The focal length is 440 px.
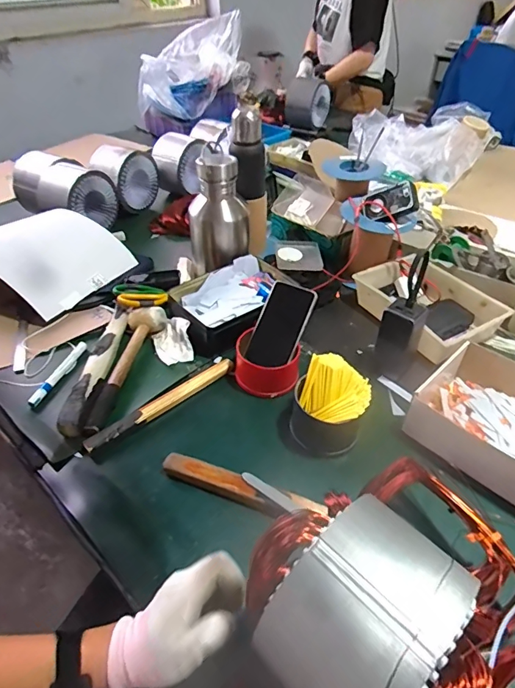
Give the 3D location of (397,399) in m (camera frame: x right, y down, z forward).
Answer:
(0.228, 0.090, 0.716)

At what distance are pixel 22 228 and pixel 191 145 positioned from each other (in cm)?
48.8

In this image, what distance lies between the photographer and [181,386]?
699mm

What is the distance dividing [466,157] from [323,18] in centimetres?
91.8

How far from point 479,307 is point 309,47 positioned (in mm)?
1733

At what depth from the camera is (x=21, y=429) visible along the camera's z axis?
0.655 metres

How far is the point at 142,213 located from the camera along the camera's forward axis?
4.003 ft

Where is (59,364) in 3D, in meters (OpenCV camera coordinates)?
(-0.336, 0.035, 0.745)

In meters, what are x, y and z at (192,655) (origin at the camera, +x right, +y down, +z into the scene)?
(-0.056, 0.269, 0.379)

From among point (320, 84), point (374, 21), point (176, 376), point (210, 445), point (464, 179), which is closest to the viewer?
point (210, 445)

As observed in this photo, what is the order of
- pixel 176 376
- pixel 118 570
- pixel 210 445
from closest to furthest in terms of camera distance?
pixel 118 570, pixel 210 445, pixel 176 376

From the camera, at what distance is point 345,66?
1722 millimetres

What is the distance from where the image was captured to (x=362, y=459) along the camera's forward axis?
611 millimetres

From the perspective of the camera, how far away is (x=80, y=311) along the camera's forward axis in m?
0.866

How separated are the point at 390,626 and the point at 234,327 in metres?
0.527

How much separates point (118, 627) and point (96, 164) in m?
1.045

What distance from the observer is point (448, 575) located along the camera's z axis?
0.315 m

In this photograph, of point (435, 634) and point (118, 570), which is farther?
point (118, 570)

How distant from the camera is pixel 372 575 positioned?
31.2 cm

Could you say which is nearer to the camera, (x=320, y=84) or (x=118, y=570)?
(x=118, y=570)

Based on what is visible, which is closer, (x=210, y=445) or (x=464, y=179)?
(x=210, y=445)

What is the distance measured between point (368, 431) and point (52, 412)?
484 mm

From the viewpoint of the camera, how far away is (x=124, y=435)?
634 millimetres
